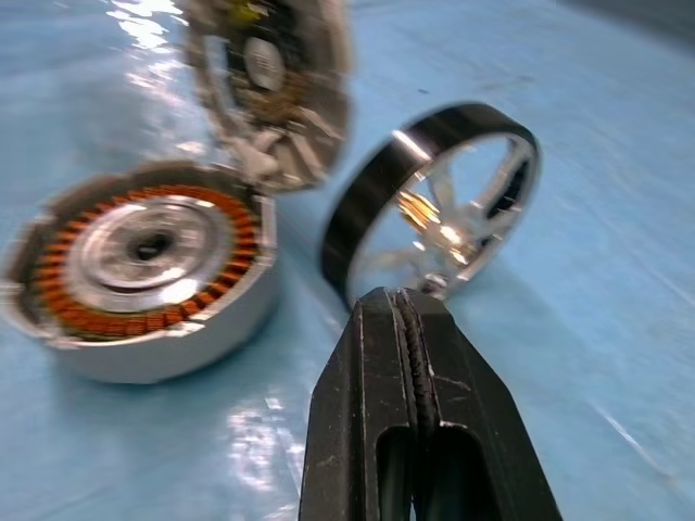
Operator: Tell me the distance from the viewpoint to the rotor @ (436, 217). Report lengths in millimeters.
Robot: Looks like 166mm.
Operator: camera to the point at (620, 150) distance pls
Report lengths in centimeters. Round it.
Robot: I'd estimate 27cm.
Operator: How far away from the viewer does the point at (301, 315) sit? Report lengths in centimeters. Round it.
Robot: Estimated at 17cm.
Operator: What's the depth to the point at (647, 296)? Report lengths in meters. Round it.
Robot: Looks like 0.19m.
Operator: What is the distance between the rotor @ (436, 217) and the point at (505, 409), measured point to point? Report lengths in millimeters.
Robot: Best guess: 109mm.
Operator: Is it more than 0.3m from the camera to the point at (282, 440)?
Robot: Nope.
